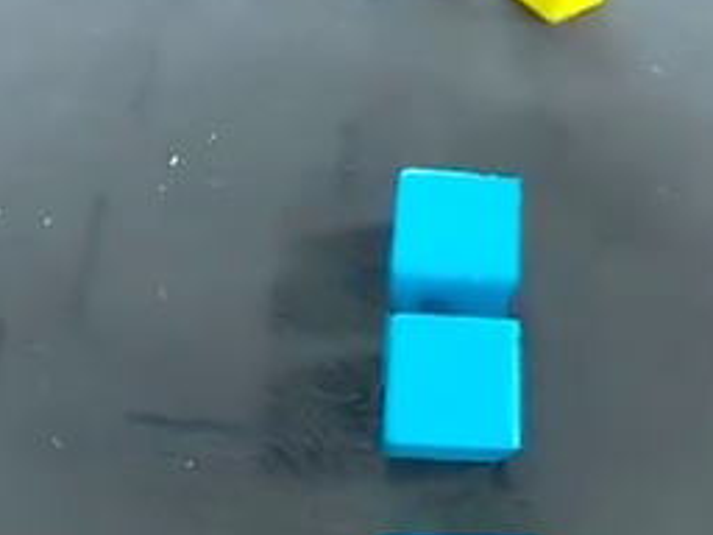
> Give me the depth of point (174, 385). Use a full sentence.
The image puts point (174, 385) at a depth of 16.2 cm.
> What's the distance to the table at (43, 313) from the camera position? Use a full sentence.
The depth of the table at (43, 313) is 17.6 cm.
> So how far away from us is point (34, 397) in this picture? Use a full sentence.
Point (34, 397) has a depth from the camera of 16.4 cm.
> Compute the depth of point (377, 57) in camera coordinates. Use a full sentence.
Point (377, 57) lies at roughly 20.7 cm from the camera.
